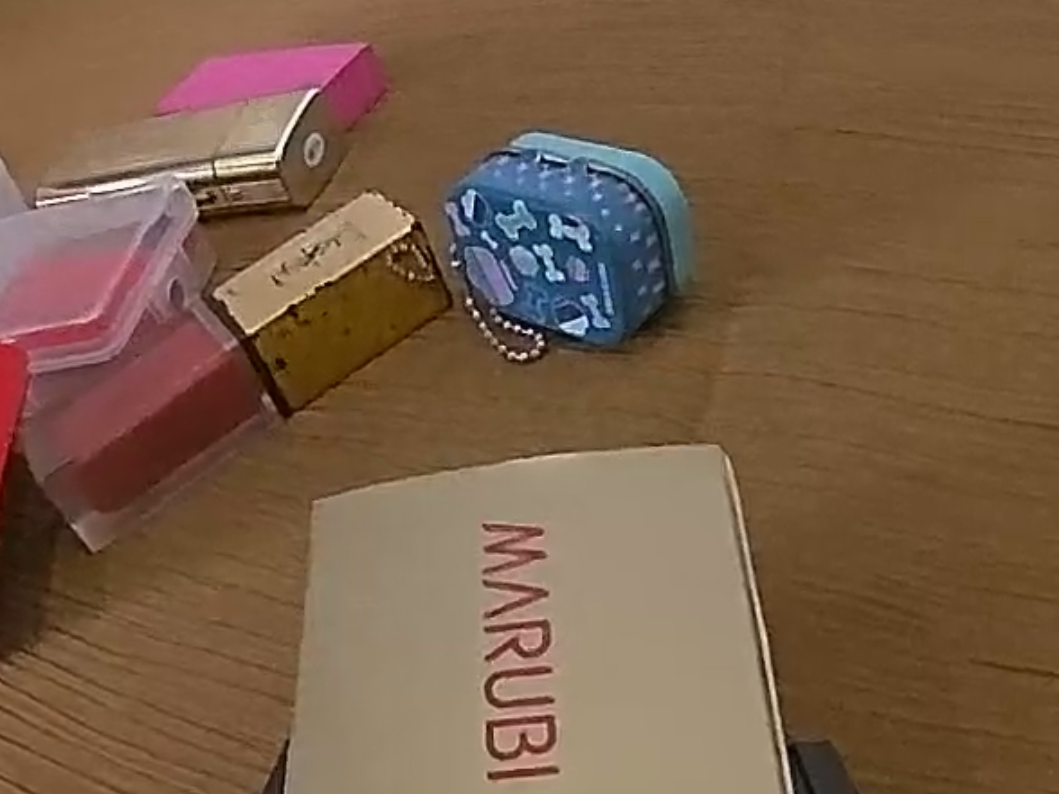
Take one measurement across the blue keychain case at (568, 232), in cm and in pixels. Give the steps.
Real size ≈ 3.9 cm
Opposite edges: (556, 134), (583, 351)
Size in pixels = √((583 − 556)² + (351 − 134)²) = 219 px
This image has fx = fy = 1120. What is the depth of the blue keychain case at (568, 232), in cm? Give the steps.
Distance from the camera = focal length × real size ÷ size in pixels = 1120 × 3.9 ÷ 219 = 19.9 cm
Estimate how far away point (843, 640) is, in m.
0.15
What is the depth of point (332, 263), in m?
0.20
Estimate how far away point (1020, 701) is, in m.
0.14
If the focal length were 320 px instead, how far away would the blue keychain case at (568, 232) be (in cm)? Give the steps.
Distance from the camera = focal length × real size ÷ size in pixels = 320 × 3.9 ÷ 219 = 5.7 cm
